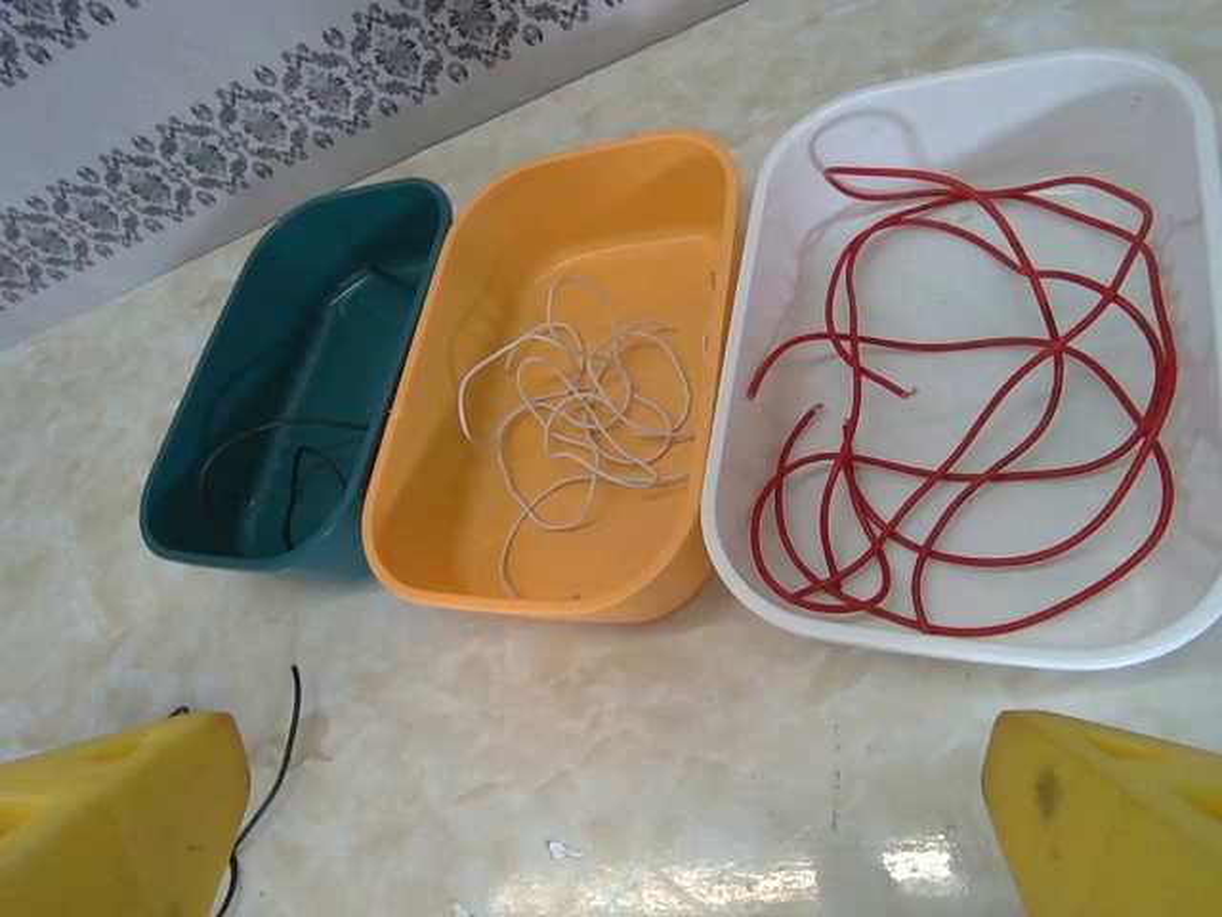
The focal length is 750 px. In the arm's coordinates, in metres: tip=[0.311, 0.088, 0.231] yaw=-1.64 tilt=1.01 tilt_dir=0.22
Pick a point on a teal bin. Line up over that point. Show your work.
Teal bin: at (256, 482)
Spot straight below the gripper: (870, 828)
Offset right in the picture ≈ -0.340 m
Offset up in the picture ≈ 0.207 m
Picture right, in the arm's axes = (cos(yaw), sin(yaw)) = (cos(-1.64), sin(-1.64)) = (-0.069, -0.998)
Picture up, in the arm's axes = (-sin(yaw), cos(yaw)) = (0.998, -0.069)
Move = offset right × picture right + offset up × picture up = -0.340 × (-0.069, -0.998) + 0.207 × (0.998, -0.069) = (0.230, 0.325) m
Goal = tip + move = (0.311, 0.088) + (0.230, 0.325) = (0.541, 0.413) m
Length of the move = √(0.230² + 0.325²) = 0.398 m
Lined up already (within 0.02 m)? 0.398 ≥ 0.02, so no
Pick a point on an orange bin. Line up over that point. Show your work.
Orange bin: at (634, 214)
Spot straight below the gripper: (870, 828)
Offset right in the picture ≈ -0.070 m
Offset up in the picture ≈ 0.306 m
Picture right, in the arm's axes = (cos(yaw), sin(yaw)) = (cos(-1.64), sin(-1.64)) = (-0.069, -0.998)
Picture up, in the arm's axes = (-sin(yaw), cos(yaw)) = (0.998, -0.069)
Move = offset right × picture right + offset up × picture up = -0.070 × (-0.069, -0.998) + 0.306 × (0.998, -0.069) = (0.310, 0.049) m
Goal = tip + move = (0.311, 0.088) + (0.310, 0.049) = (0.621, 0.137) m
Length of the move = √(0.310² + 0.049²) = 0.314 m
Lined up already (within 0.02 m)? 0.314 ≥ 0.02, so no
